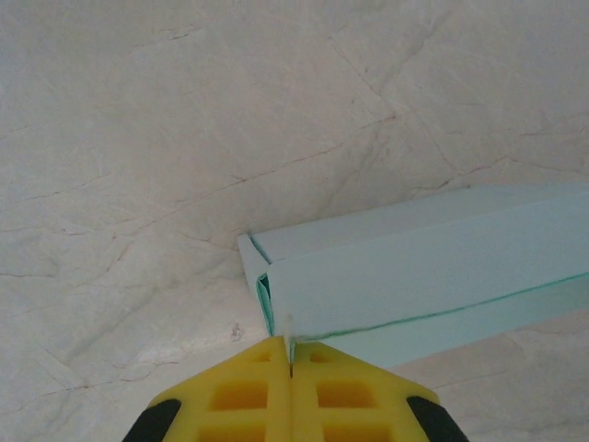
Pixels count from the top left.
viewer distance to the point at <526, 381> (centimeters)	26.7
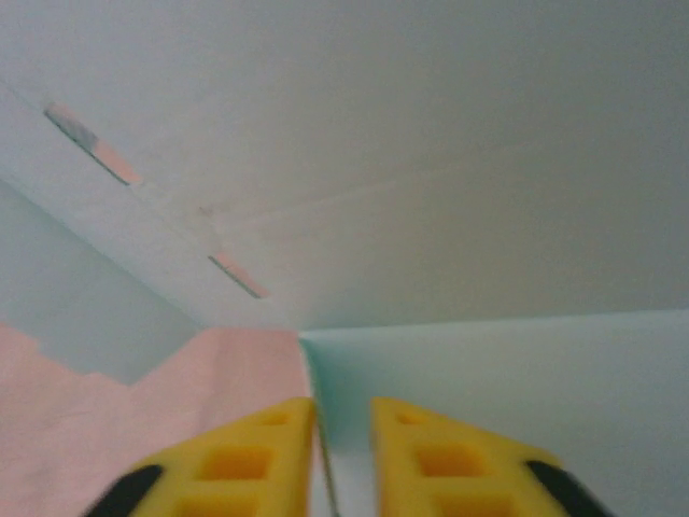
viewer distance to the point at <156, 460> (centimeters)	6.5
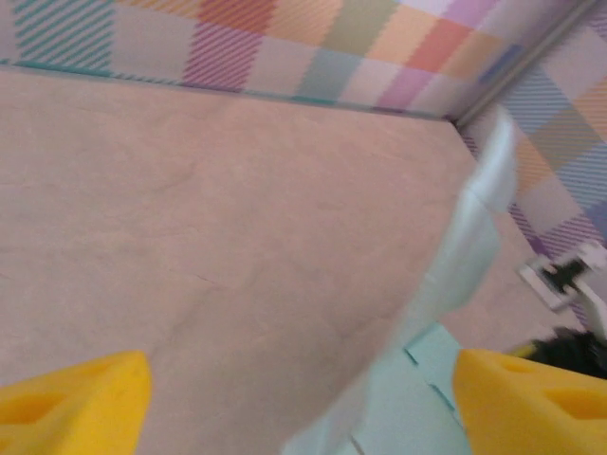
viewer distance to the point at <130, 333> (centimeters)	30.3
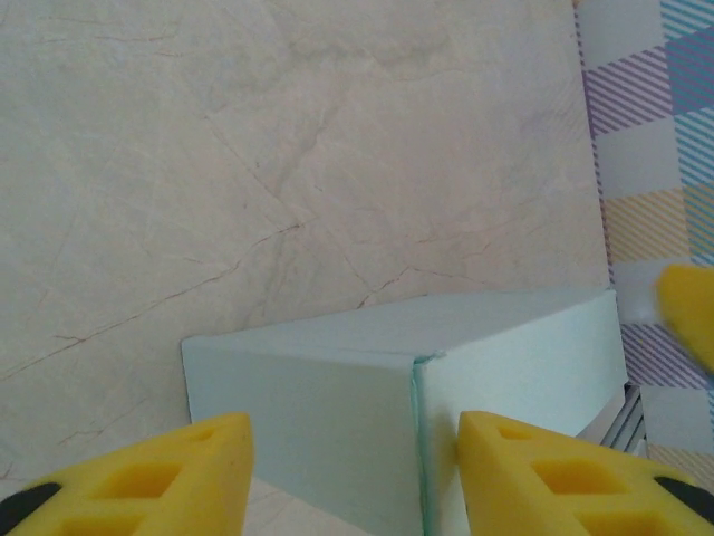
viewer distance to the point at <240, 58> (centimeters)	18.2
